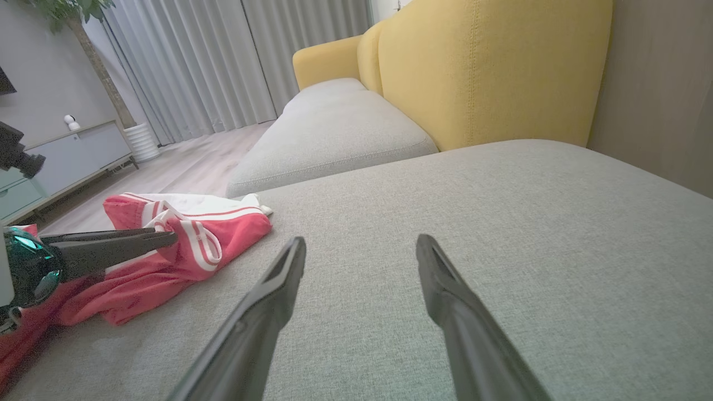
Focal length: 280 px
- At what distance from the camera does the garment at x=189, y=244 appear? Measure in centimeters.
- 26.2 centimeters
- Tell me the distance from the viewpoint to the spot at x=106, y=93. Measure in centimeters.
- 277.6 centimeters
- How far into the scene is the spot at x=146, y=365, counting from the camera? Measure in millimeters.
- 205 millimeters
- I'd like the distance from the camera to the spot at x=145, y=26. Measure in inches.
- 112.8 inches
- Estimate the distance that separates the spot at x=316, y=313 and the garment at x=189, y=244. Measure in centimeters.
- 14.6 centimeters
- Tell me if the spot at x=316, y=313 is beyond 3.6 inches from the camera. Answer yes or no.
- yes
